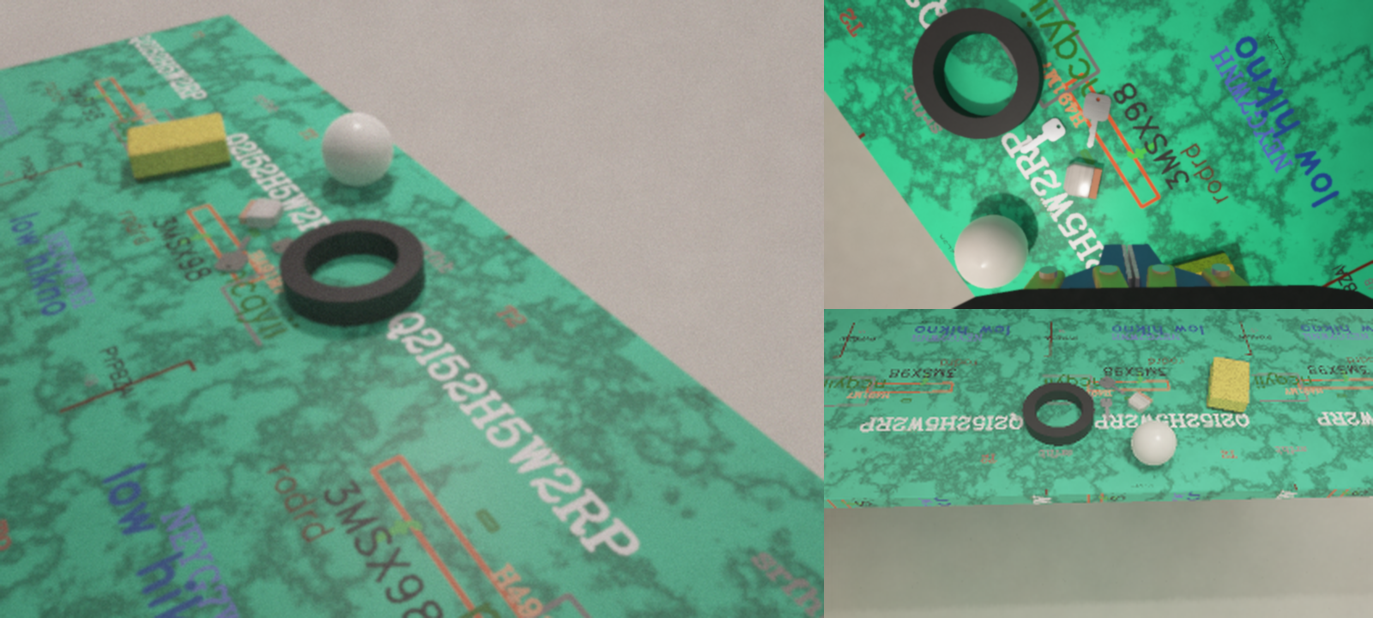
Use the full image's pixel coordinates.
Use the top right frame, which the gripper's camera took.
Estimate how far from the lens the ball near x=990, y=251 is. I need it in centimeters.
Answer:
35.0
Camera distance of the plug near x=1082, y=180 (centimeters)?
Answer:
38.5
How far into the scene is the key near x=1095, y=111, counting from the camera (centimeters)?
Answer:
38.2
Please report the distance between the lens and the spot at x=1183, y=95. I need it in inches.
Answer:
14.9
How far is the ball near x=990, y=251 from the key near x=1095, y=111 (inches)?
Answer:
6.1
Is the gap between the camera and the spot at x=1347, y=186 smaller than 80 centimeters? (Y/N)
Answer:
Y
